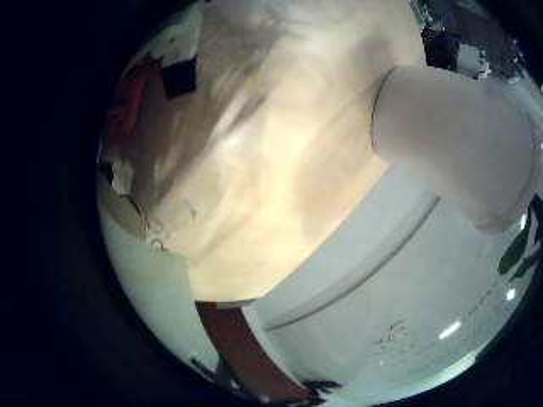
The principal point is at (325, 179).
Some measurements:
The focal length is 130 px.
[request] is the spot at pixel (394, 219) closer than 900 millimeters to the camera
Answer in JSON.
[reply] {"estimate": true}
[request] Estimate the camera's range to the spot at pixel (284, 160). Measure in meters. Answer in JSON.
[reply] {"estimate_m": 0.115}
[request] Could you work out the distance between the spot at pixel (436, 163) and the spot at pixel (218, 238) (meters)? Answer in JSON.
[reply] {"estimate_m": 0.251}
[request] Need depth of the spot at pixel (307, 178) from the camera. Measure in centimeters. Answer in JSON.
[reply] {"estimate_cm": 14.6}
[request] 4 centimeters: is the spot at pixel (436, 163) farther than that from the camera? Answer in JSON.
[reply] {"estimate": true}
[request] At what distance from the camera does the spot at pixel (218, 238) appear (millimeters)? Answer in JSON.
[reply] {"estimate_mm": 110}
